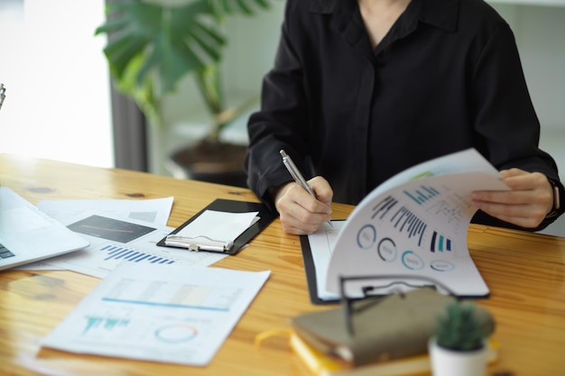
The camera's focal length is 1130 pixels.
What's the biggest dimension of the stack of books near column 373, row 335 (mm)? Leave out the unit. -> 232
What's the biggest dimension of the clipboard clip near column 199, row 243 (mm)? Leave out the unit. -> 100
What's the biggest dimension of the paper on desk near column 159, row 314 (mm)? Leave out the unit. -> 294
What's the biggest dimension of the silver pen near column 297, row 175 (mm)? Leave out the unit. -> 143
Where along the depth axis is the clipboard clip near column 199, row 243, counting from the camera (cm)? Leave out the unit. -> 165.9
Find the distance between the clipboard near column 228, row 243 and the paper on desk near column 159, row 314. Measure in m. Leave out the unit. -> 0.245
